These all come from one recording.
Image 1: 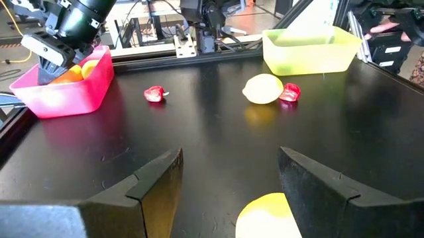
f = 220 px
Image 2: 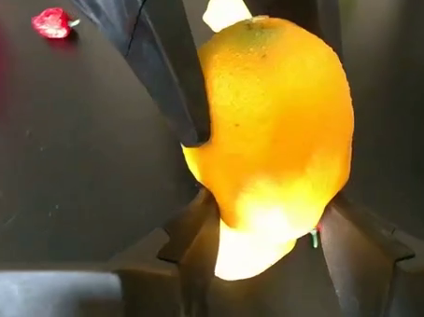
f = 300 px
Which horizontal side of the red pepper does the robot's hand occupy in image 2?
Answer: Right
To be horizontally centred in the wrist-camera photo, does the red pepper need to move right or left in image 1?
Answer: Left
